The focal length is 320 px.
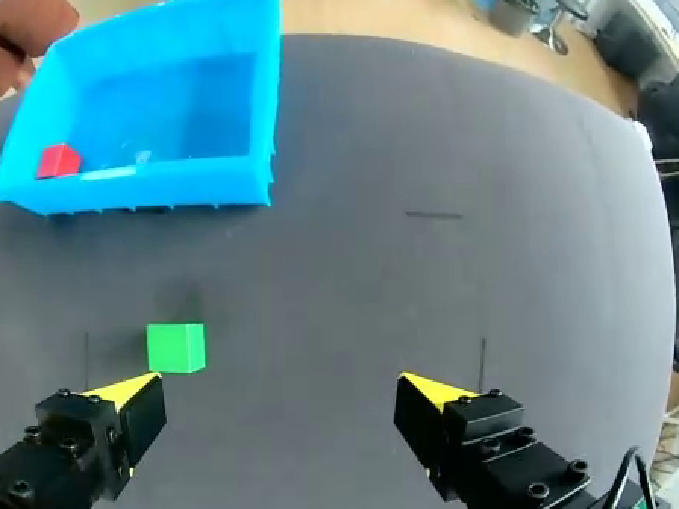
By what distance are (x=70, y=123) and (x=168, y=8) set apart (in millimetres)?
152

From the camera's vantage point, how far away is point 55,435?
44mm

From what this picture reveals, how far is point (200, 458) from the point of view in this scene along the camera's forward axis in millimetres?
179

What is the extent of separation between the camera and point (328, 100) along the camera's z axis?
0.238 meters

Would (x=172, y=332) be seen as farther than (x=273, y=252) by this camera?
No

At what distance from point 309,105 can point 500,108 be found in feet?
0.592

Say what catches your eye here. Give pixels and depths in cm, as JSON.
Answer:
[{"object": "blue plastic box", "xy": [149, 190], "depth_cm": 17.2}, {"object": "red cube", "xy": [59, 161], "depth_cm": 18.0}]

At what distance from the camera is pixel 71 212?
0.196m

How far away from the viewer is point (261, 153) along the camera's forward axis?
6.03 inches

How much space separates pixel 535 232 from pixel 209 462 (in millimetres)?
308

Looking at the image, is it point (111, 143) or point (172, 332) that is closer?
point (172, 332)

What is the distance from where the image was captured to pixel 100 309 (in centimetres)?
19.4

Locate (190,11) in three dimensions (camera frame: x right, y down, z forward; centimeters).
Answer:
(-10.8, -19.8, 18.0)

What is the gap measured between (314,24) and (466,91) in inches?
49.22

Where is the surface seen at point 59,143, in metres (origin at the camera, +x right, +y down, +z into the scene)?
(-0.255, -0.112, 0.202)

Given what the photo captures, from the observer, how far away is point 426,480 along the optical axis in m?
0.188

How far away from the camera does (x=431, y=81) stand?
25.3 centimetres

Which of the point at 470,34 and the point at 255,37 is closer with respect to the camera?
the point at 255,37
